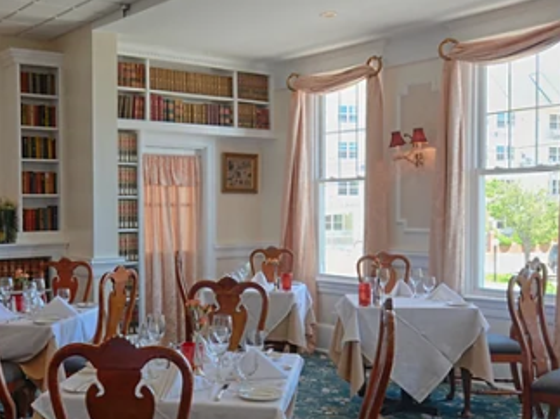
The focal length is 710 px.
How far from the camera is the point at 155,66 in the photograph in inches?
291

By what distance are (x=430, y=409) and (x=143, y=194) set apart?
12.1 ft

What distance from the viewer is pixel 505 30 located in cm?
617

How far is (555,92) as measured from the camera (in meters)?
5.98

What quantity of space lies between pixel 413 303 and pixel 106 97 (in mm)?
3362

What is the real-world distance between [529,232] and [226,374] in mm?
4004

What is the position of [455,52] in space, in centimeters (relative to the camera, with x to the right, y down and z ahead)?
(150, -136, 639)

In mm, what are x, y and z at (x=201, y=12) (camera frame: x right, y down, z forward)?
(-664, -1660, 5999)

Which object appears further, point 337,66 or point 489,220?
point 337,66

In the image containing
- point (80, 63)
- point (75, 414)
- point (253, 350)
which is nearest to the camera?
point (75, 414)

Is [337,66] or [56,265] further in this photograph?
[337,66]

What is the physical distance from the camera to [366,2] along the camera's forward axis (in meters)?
5.92

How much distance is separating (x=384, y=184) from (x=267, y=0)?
2.21m

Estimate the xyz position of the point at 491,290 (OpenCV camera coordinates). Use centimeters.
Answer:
(180, 70, 631)

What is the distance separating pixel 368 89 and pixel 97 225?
9.69 feet

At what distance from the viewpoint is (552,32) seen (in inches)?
227

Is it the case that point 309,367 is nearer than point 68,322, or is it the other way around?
point 68,322

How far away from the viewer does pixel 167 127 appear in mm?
7389

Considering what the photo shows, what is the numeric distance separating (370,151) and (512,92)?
1.43 metres

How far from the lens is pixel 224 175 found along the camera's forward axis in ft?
26.6

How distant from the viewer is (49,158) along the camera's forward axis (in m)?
6.82

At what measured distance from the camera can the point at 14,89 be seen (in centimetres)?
656

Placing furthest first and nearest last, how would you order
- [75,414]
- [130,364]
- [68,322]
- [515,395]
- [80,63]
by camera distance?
[80,63] > [515,395] > [68,322] > [75,414] > [130,364]
